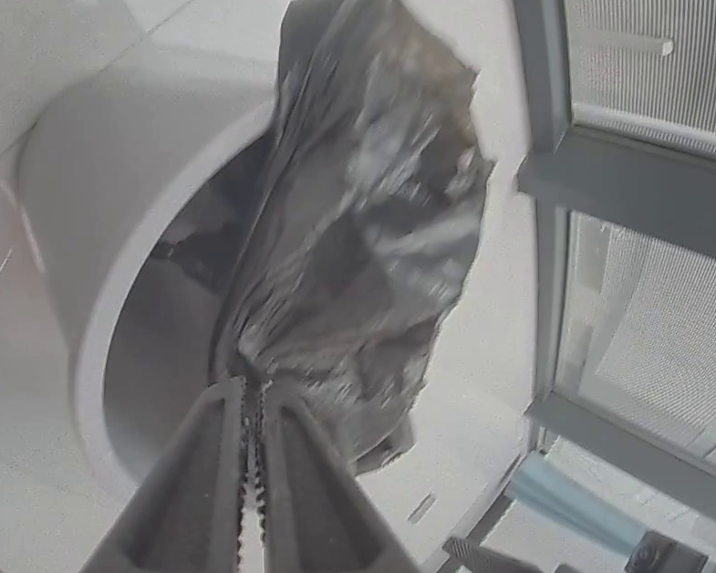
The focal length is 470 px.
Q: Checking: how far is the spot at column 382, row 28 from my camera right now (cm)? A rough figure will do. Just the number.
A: 13
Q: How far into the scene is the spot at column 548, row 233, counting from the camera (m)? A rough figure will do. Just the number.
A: 1.14
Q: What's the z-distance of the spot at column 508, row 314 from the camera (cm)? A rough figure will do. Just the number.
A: 125
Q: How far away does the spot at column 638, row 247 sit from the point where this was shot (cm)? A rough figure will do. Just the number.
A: 112
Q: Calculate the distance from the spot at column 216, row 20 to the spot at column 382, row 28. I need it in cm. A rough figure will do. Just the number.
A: 28
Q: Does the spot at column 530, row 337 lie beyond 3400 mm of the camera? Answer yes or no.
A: No.
